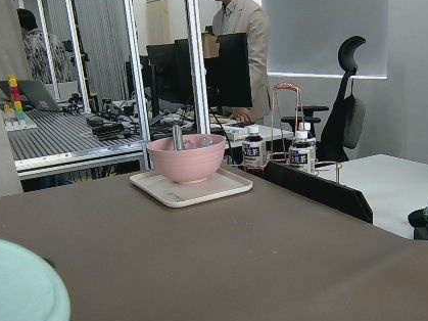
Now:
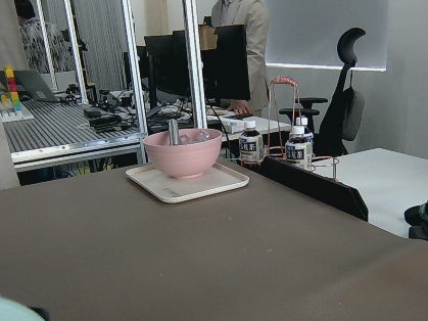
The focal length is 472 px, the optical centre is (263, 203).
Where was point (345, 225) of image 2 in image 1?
[350, 227]
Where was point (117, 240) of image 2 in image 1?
[123, 243]
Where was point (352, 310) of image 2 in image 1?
[359, 308]
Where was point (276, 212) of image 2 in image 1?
[280, 214]
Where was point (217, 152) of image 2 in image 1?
[220, 157]
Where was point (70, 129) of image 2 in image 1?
[74, 137]
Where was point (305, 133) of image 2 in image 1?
[308, 138]
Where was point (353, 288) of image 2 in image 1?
[360, 288]
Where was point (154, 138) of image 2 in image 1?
[158, 144]
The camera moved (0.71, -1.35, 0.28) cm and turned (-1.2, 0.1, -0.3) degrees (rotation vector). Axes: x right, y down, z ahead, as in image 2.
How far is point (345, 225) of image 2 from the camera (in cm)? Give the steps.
Match in image 1: (350, 227)
Lens distortion: small
Without the rotation = (350, 227) rotated by (1.2, -0.1, 0.3) degrees = (349, 218)
Disparity in y = 218 − 225 = -7 px, too small to triangulate
Depth by eye ≈ 85.0 cm
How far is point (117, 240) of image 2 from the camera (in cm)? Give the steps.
Match in image 1: (123, 243)
Lens distortion: small
Without the rotation = (123, 243) rotated by (1.2, -0.1, 0.3) degrees = (122, 232)
Disparity in y = 232 − 240 = -8 px, too small to triangulate
Depth by eye ≈ 84.2 cm
